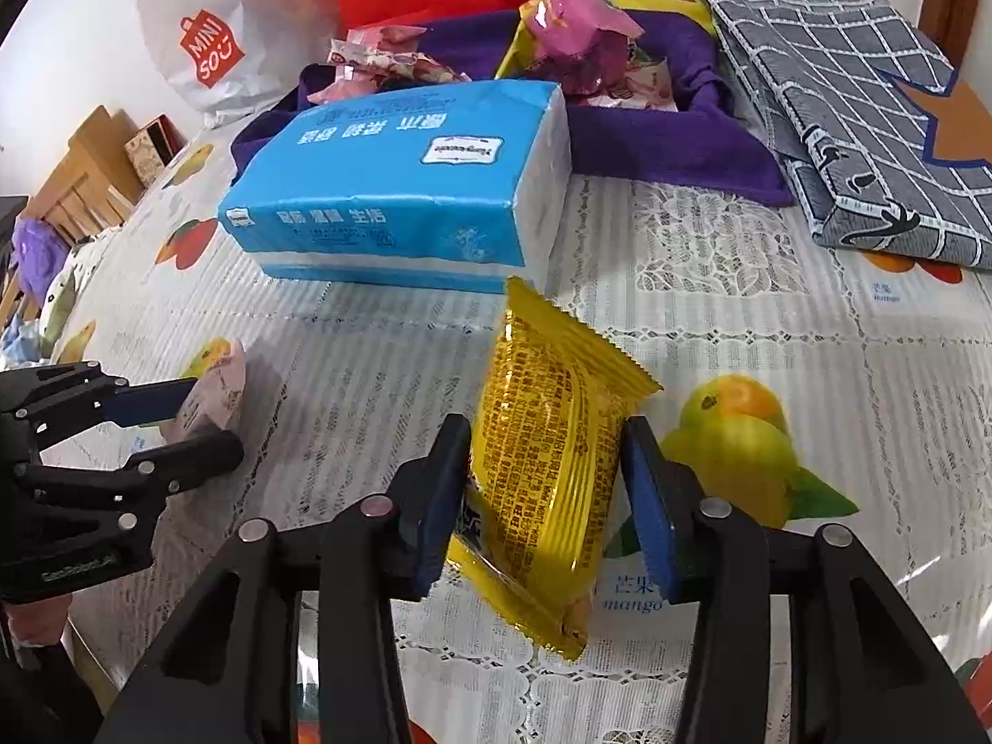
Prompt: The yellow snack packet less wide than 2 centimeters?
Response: no

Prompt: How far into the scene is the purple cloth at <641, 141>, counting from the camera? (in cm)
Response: approx. 18.7 centimeters

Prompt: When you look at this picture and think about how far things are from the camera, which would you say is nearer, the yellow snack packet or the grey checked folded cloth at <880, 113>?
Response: the yellow snack packet

